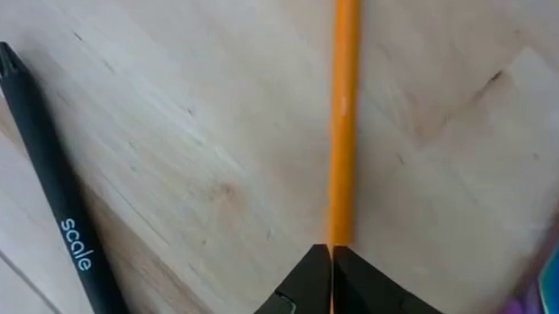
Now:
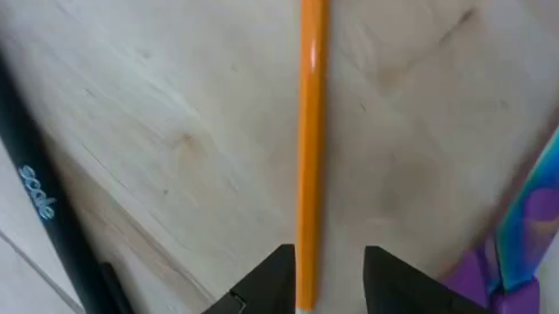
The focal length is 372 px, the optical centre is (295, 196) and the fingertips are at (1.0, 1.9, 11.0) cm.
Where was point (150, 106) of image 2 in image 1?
[192, 159]
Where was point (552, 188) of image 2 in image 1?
out of view
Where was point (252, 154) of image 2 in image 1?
[292, 206]
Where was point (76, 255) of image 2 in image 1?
[109, 306]
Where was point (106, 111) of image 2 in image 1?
[149, 164]
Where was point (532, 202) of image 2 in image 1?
out of view
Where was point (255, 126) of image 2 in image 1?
[294, 177]
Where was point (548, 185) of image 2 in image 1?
out of view
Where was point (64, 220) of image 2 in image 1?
[100, 271]
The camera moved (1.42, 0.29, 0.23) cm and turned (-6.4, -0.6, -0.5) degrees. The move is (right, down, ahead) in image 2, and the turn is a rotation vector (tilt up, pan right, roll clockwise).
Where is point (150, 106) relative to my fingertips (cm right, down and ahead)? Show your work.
Same point in image 1: (192, 159)
Lens distortion: small
Without the rotation = (192, 159) rotated by (6.4, 0.6, 0.5) degrees = (195, 116)
Parallax in x = 195 - 150 = 45 px
Pixels from centre = 195 - 295 = -100 px
Depth = (focal length * move right - pixels from centre * move ahead) / parallax = (372 * 1.42 - (-100) * 0.23) / 45 = (528.24 - (-23)) / 45 = 551.24 / 45 = 12.2 cm
Right of the camera = (x - centre x) * depth / focal length = (150 - 295) * 12.2 / 372 = -4.8 cm
Down from the camera = (y - centre y) * depth / focal length = (106 - 196) * 12.2 / 372 = -3.0 cm
From the fingertips = (right, down, depth) - fingertips = (-4.8, -3.0, 12.2) - (1.0, 1.9, 11.0) = (-5.8, -4.9, 1.2) cm
Would closing now pinch that exact spot? no
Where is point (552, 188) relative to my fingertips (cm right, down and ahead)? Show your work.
Same point in image 1: out of view, so can't triangulate
Depth by eye ≈ 10.4 cm
Right of the camera = (x - centre x) * depth / focal length = (552 - 295) * 10.4 / 372 = 7.2 cm
Down from the camera = (y - centre y) * depth / focal length = (188 - 196) * 10.4 / 372 = -0.2 cm
From the fingertips = (right, down, depth) - fingertips = (7.2, -0.2, 10.4) - (1.0, 1.9, 11.0) = (6.2, -2.1, -0.6) cm
Would closing now pinch that exact spot? no
